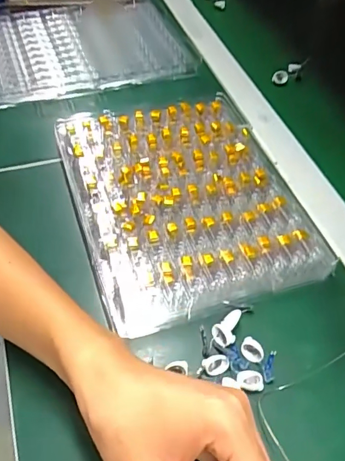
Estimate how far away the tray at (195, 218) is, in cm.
42.2
